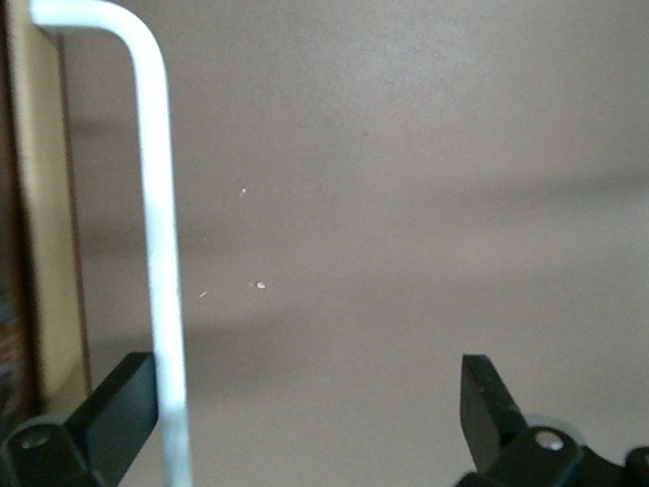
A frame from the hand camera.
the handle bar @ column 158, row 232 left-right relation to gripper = left
